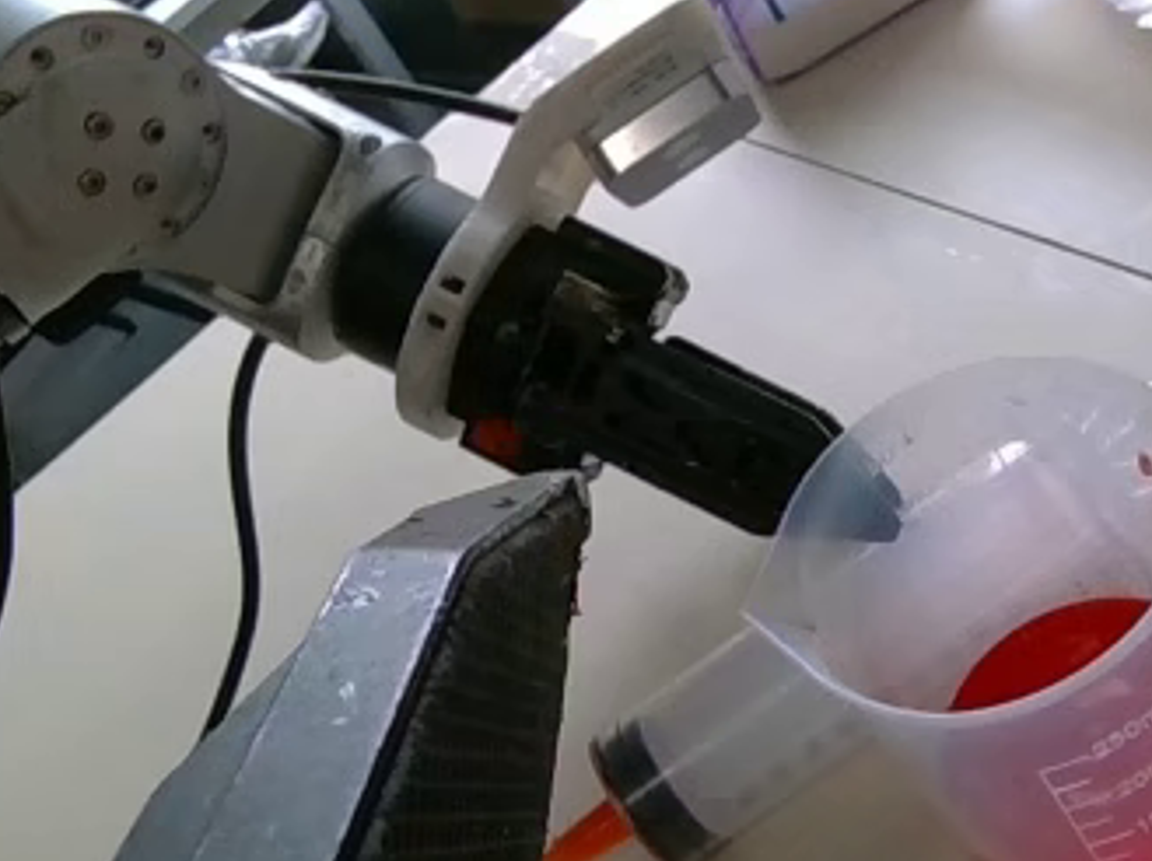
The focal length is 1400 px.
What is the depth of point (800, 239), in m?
0.465
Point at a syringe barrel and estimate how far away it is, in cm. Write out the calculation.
Pixel: (744, 726)
Edge pixels: (677, 682), (770, 809)
Apparent span = √((770 - 677)² + (809 - 682)²) = 157 px
Physical span ≈ 3.5 cm
Depth = focal length · physical span / apparent span = 1400 · 3.5 / 157 = 31.2 cm
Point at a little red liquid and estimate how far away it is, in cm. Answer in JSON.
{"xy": [1062, 638], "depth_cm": 27.2}
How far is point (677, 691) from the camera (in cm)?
31.8
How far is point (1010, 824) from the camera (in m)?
0.237
